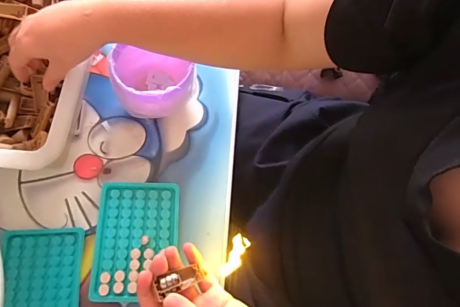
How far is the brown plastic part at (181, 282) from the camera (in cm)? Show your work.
Edges: (154, 291), (203, 276)
Physical size ≈ 4.7 cm
Size in the image = √((203 − 154)² + (291 − 276)²) = 51 px
Focal length ≈ 370 px
Distance from the camera = focal length × physical size ÷ size in the image = 370 × 4.7 ÷ 51 = 34.1 cm
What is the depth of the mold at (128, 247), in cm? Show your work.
Edges: (143, 183), (128, 302)
Physical size ≈ 14.1 cm
Size in the image = √((143 − 128)² + (302 − 183)²) = 120 px
Distance from the camera = focal length × physical size ÷ size in the image = 370 × 14.1 ÷ 120 = 43.5 cm
